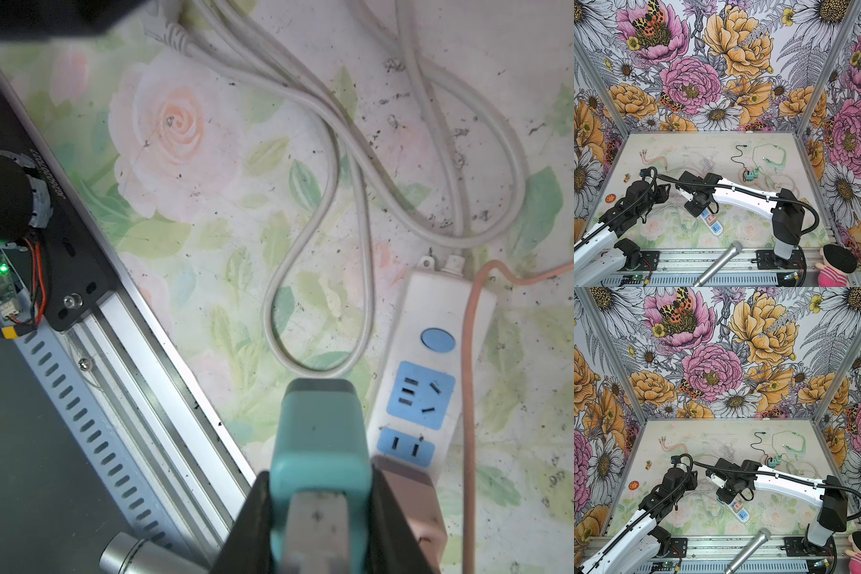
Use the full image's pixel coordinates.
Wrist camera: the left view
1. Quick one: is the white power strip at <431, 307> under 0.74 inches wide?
No
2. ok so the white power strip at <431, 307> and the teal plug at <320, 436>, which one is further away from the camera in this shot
The white power strip is further.
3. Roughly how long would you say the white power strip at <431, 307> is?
About 12.5 centimetres, I think.
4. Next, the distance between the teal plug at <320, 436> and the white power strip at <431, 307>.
Close to 12.7 centimetres.
